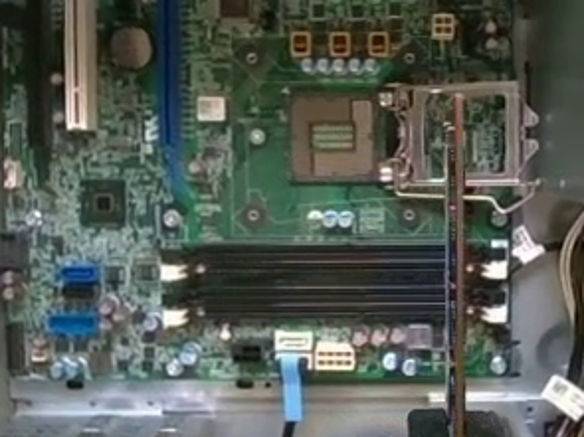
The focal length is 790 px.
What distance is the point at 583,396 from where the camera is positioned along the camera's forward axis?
1.124 feet

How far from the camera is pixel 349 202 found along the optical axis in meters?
0.376

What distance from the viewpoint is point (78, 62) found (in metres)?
0.372

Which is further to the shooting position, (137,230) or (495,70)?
(137,230)

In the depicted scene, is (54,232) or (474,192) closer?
(474,192)

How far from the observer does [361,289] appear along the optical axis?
14.73 inches

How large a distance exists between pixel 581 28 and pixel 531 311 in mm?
163

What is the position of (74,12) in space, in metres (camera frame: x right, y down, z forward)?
(-0.099, -0.095, 0.371)

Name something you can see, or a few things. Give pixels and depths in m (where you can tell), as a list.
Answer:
- ram [456, 267]
- processor socket [341, 135]: 0.373 m

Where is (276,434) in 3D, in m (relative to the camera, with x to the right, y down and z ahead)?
(-0.007, 0.108, 0.400)

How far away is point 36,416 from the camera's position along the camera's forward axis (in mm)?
411

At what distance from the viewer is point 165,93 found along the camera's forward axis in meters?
0.371

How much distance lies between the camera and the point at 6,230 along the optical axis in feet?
1.299

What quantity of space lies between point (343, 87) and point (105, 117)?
4.49 inches

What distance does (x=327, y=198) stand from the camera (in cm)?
37.7

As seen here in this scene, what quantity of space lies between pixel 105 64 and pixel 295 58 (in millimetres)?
90

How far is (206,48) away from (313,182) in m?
0.082
